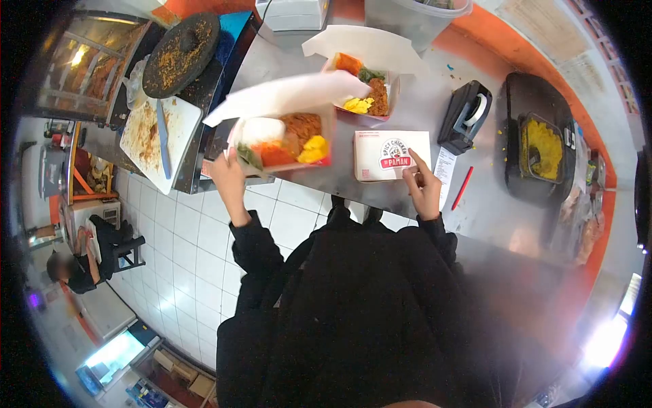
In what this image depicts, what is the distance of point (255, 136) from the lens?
376 millimetres

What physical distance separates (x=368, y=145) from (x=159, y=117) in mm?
708

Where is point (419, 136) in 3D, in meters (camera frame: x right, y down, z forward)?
(0.199, -0.141, 0.432)

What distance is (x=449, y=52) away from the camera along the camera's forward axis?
59.4 cm

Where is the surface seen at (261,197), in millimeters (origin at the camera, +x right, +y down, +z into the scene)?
(-486, -8, 1406)

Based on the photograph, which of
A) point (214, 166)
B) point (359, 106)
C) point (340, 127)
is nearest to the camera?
point (214, 166)

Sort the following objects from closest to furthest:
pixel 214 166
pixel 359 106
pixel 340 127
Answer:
pixel 214 166 < pixel 359 106 < pixel 340 127

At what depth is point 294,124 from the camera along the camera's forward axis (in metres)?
0.381

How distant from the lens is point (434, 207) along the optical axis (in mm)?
352

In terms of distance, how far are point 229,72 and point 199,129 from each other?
199 mm

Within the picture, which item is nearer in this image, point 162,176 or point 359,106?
point 359,106

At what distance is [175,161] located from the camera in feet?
1.714

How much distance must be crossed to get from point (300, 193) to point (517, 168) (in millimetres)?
1226

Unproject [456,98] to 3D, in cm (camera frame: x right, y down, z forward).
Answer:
(33.1, -26.6, 43.8)

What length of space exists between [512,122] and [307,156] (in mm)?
661

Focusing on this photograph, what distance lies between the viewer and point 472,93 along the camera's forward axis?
1.263 feet

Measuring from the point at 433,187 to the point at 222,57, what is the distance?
0.698 metres

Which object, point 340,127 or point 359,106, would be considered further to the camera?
point 340,127

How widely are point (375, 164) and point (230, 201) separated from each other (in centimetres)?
30.3

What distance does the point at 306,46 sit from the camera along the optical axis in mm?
374

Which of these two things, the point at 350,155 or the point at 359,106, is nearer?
the point at 359,106

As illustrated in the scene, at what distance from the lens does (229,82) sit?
19.93 inches

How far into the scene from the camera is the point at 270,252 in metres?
0.375
